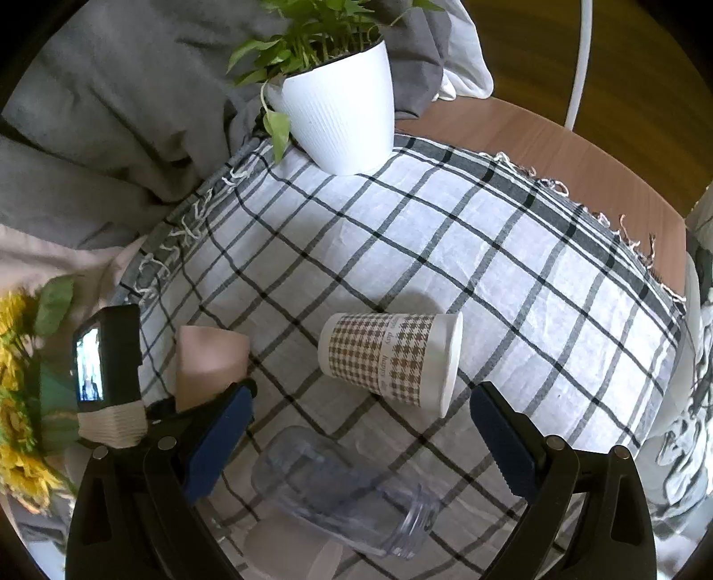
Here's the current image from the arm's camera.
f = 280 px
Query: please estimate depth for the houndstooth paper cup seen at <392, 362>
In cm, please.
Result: 16.3 centimetres
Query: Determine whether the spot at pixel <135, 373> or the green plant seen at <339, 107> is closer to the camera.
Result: The spot at pixel <135, 373>
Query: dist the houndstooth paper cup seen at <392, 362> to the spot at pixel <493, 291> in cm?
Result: 12.2 centimetres
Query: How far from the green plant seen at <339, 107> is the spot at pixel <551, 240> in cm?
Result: 24.5 centimetres
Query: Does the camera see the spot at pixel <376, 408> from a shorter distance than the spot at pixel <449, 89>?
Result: Yes
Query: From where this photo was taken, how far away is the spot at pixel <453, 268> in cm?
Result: 23.8 centimetres
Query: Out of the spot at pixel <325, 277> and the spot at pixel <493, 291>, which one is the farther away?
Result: The spot at pixel <325, 277>
